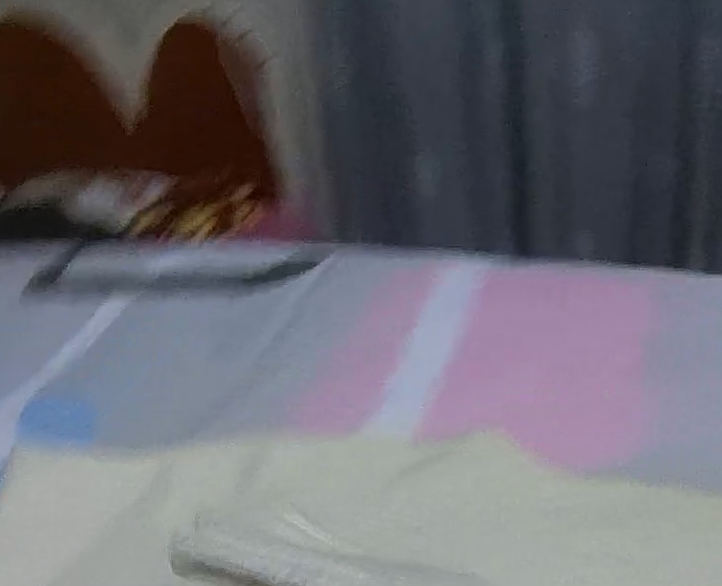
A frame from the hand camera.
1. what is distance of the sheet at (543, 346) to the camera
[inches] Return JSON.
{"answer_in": 13.3}
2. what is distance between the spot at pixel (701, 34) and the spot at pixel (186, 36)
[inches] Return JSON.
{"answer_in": 37.2}
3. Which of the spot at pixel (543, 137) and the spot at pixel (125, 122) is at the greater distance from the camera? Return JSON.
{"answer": "spot at pixel (125, 122)"}
